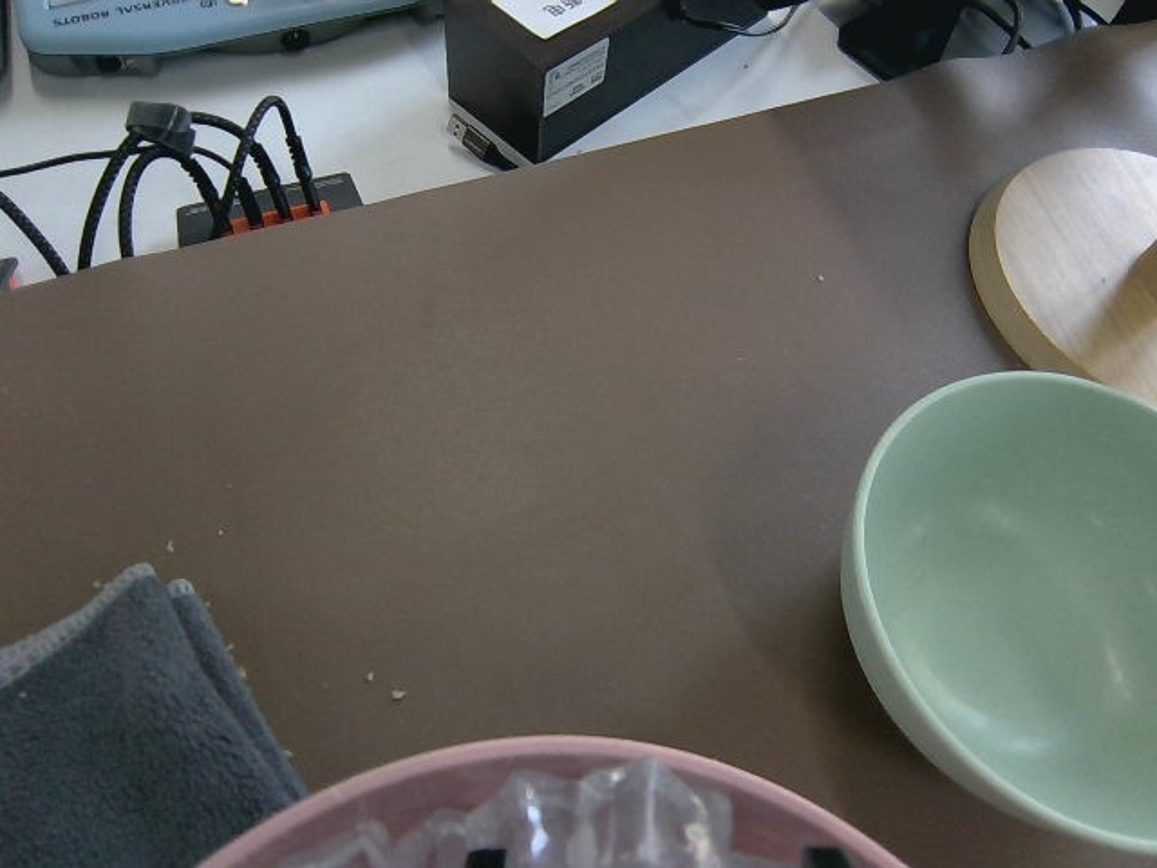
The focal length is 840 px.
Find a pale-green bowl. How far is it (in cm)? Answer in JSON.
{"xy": [1002, 537], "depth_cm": 27.8}
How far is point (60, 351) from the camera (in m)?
0.296
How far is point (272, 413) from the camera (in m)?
0.292
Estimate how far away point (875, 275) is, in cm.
34.6
